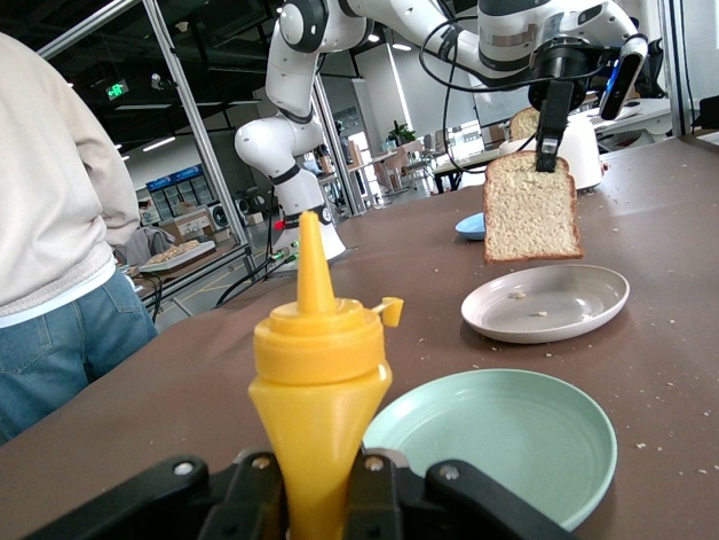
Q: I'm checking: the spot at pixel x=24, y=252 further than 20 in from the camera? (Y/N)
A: Y
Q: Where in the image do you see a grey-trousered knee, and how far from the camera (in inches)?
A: grey-trousered knee not visible
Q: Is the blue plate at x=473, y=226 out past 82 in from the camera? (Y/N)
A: N
